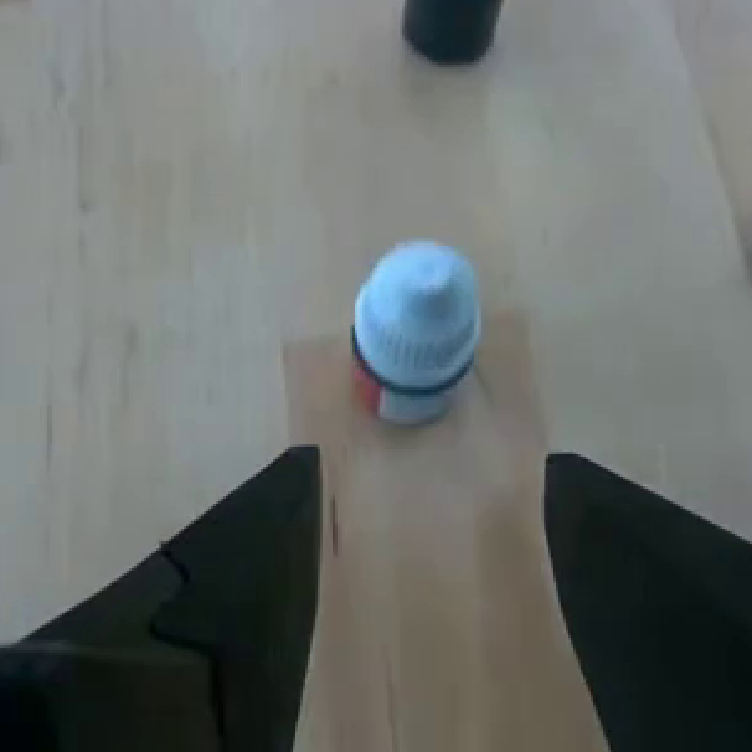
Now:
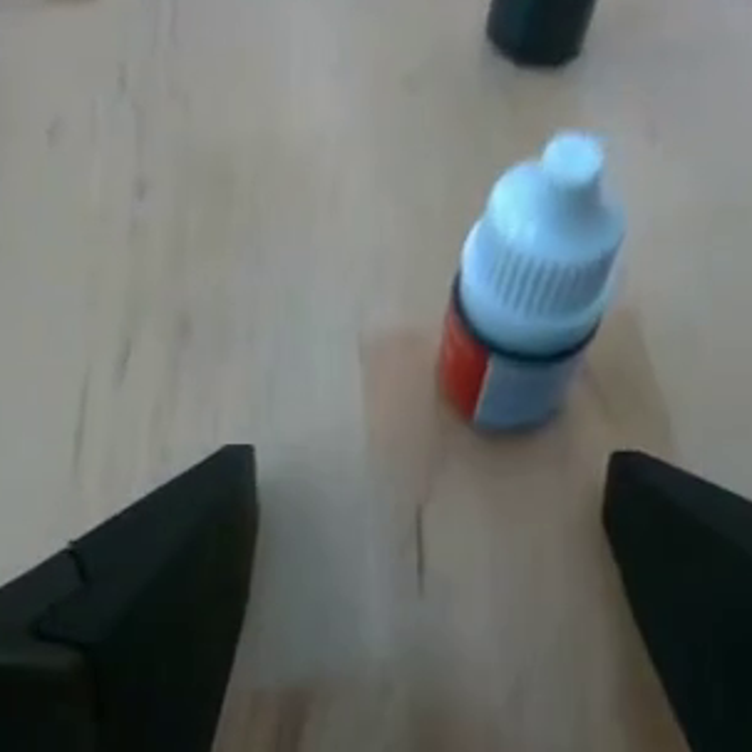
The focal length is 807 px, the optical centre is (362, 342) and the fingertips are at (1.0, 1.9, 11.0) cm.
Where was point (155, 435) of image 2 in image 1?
[113, 438]
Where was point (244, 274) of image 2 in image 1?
[182, 286]
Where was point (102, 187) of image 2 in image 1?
[48, 200]
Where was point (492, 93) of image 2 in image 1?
[407, 93]
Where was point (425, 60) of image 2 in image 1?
[345, 55]
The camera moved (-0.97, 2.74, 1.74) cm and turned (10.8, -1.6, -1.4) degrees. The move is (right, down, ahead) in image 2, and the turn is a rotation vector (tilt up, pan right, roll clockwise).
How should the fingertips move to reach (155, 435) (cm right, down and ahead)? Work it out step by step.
Same point in image 1: (113, 438)
Lens distortion: small
With the camera's turn undone = (113, 438) rotated by (-10.8, 1.6, 1.4) degrees = (124, 590)
Disparity in y = 590 - 435 = 155 px
Pixels from centre = 590 - 342 = 248 px
Depth = (focal length * move down - pixels from centre * move ahead) / disparity = (807 * 2.74 - 248 * 1.74) / 155 = (2211.18 - 431.52) / 155 = 1779.66 / 155 = 11.5 cm
Right of the camera = (x - centre x) * depth / focal length = (155 - 362) * 11.5 / 807 = -2.9 cm
Down from the camera = (y - centre y) * depth / focal length = (435 - 342) * 11.5 / 807 = 1.3 cm
From the fingertips = (right, down, depth) - fingertips = (-2.9, 1.3, 11.5) - (1.0, 1.9, 11.0) = (-3.9, -0.6, 0.5) cm
Between the fingers? maybe
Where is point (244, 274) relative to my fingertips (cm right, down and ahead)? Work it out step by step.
Same point in image 1: (182, 286)
Lens distortion: small
With the camera's turn undone = (182, 286) rotated by (-10.8, 1.6, 1.4) degrees = (204, 434)
Disparity in y = 434 - 274 = 160 px
Pixels from centre = 434 - 342 = 92 px
Depth = (focal length * move down - pixels from centre * move ahead) / disparity = (807 * 2.74 - 92 * 1.74) / 160 = (2211.18 - 160.08) / 160 = 2051.1 / 160 = 12.8 cm
Right of the camera = (x - centre x) * depth / focal length = (244 - 362) * 12.8 / 807 = -1.9 cm
Down from the camera = (y - centre y) * depth / focal length = (274 - 342) * 12.8 / 807 = -1.1 cm
From the fingertips = (right, down, depth) - fingertips = (-1.9, -1.1, 12.8) - (1.0, 1.9, 11.0) = (-2.9, -3.0, 1.8) cm
Between the fingers? no
